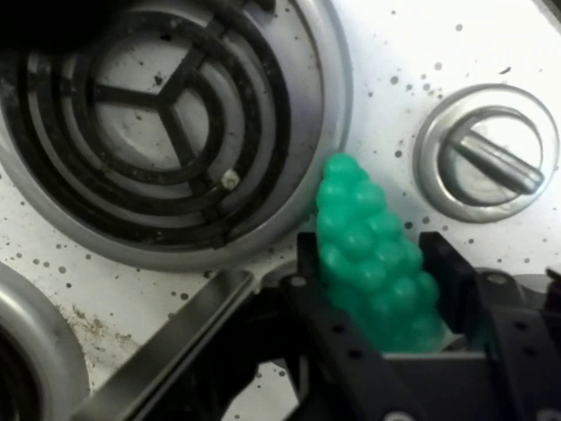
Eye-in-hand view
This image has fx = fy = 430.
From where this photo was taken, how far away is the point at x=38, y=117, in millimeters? about 155 millimeters
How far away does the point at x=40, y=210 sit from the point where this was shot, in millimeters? about 167 millimeters
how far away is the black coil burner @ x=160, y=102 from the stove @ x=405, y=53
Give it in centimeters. about 8.9 centimeters
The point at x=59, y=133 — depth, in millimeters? about 153 millimeters
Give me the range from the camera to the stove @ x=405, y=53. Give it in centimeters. about 15.3 centimeters
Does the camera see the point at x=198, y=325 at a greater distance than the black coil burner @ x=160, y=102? nope
